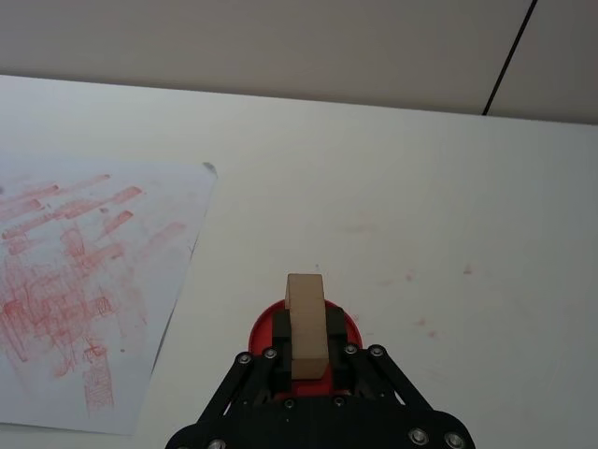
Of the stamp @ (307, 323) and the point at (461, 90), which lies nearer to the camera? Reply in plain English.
It looks like the stamp @ (307, 323) is nearer.
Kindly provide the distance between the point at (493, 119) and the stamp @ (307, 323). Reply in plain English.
roughly 0.336 m
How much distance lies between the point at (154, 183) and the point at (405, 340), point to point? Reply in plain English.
Estimated: 0.230 m.
